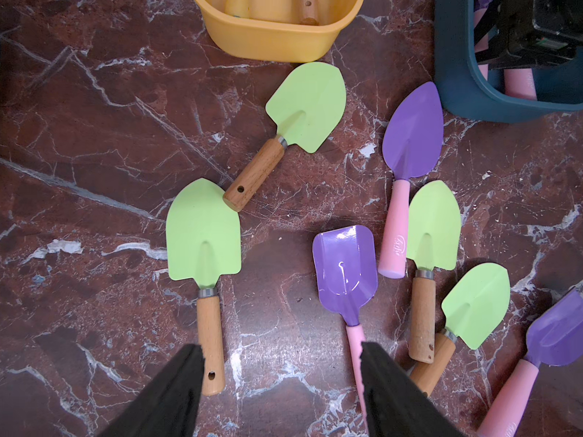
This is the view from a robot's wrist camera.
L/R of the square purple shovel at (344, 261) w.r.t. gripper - right
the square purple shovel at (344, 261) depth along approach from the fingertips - 15.2 cm
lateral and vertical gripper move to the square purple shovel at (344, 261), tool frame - 6.9 cm right / 7.0 cm down
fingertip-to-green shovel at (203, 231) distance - 18.5 cm
